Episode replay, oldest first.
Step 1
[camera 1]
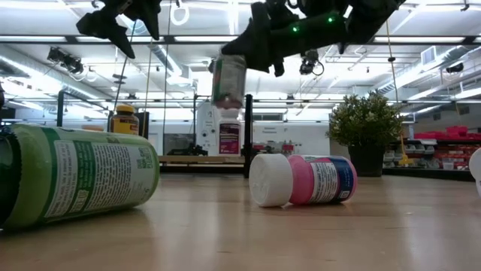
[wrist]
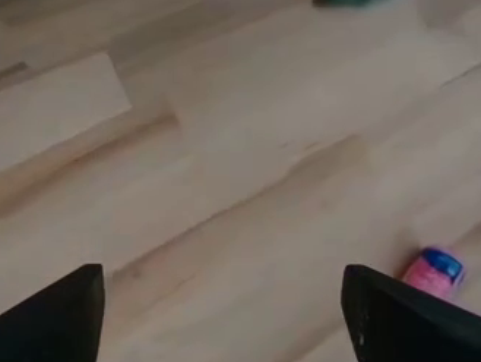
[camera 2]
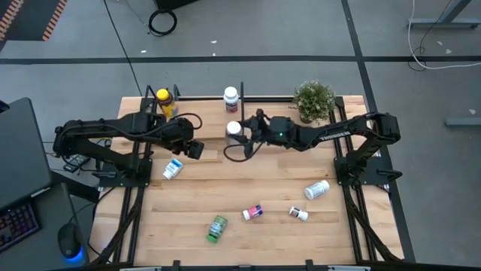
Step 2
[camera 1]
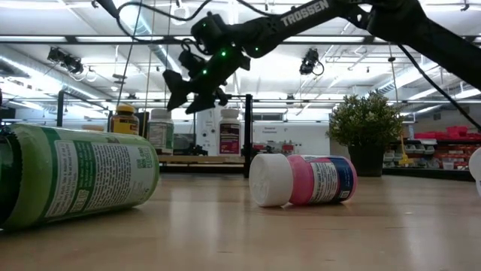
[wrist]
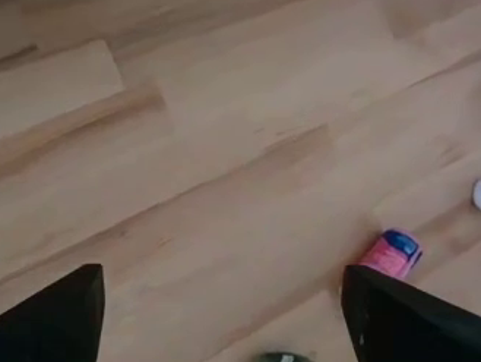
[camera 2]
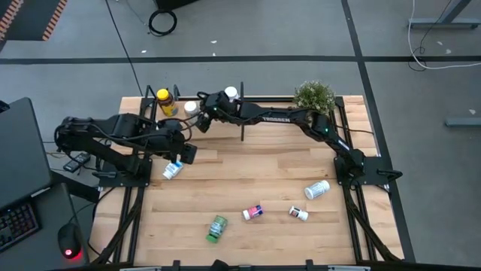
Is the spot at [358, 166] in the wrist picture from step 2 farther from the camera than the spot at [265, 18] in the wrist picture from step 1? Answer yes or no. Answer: yes
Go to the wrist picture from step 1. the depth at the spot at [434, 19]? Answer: roughly 0.434 m
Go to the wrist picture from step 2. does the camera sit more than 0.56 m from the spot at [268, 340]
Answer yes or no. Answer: no
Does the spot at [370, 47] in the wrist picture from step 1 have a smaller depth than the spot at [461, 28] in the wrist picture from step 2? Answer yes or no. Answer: yes
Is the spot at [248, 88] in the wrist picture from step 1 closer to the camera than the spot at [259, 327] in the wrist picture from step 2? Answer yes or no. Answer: yes
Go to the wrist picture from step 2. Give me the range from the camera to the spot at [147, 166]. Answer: roughly 0.375 m
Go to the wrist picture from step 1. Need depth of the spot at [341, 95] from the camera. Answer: roughly 0.392 m
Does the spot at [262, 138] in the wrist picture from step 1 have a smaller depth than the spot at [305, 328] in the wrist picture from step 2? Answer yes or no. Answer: yes
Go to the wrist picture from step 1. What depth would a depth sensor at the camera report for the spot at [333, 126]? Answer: roughly 0.389 m
